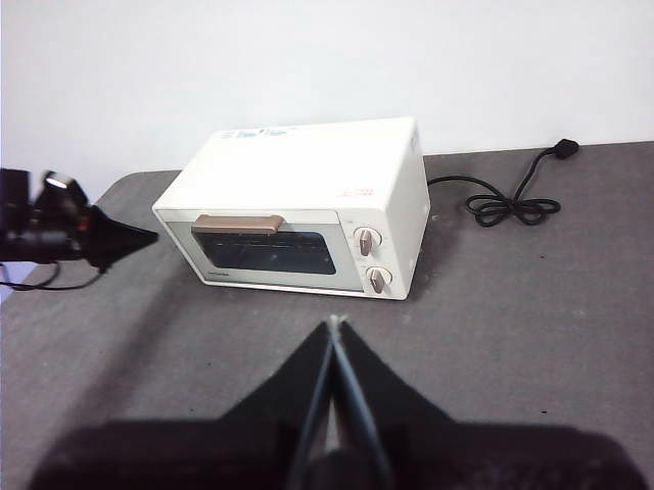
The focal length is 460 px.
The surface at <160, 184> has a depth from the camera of 113.9 cm.
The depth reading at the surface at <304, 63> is 86.8 cm.
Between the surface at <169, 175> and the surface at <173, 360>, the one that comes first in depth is the surface at <173, 360>.
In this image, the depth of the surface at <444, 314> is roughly 66.1 cm.
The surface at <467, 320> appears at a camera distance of 64.4 cm.
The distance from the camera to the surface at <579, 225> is 71.8 cm.
